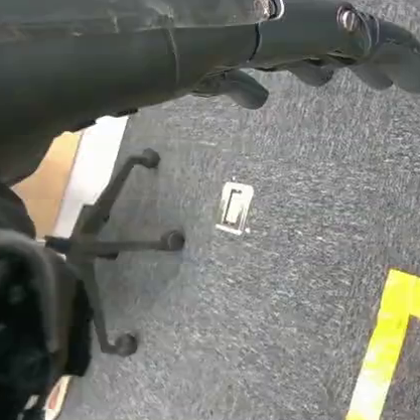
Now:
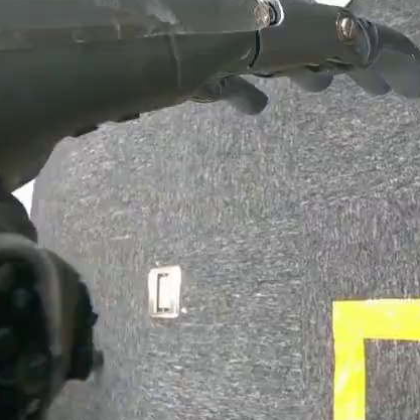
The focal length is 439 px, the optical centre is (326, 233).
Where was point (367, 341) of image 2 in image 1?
[412, 318]
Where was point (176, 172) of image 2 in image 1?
[272, 93]
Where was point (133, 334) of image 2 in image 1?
[198, 237]
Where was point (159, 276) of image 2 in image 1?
[232, 191]
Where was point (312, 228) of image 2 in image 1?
[390, 189]
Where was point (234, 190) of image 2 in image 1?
[322, 127]
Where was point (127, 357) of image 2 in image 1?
[188, 255]
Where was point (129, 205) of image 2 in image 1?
[221, 114]
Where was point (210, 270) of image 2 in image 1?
[280, 200]
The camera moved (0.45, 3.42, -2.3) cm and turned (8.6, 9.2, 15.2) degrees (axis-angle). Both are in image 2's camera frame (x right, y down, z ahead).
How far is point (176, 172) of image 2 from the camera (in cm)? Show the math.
Match in image 1: (272, 93)
Lens distortion: small
Without the rotation = (272, 93) rotated by (-8.6, -9.2, -15.2) degrees = (175, 186)
Shift in y = 186 - 172 = 14 px
Pixels from centre = 186 - 233 = -47 px
Depth = (focal length * move down - pixels from centre * move ahead) / shift = (439 * 3.42 - (-47) * (-2.3)) / 14 = (1501.38 - 108.1) / 14 = 1393.28 / 14 = 99.5 cm
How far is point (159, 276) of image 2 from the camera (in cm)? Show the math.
Match in image 1: (232, 191)
Lens distortion: small
Without the rotation = (232, 191) rotated by (-8.6, -9.2, -15.2) degrees = (156, 293)
Shift in y = 293 - 276 = 17 px
Pixels from centre = 293 - 233 = 60 px
Depth = (focal length * move down - pixels from centre * move ahead) / shift = (439 * 3.42 - 60 * (-2.3)) / 17 = (1501.38 - (-138)) / 17 = 1639.38 / 17 = 96.4 cm
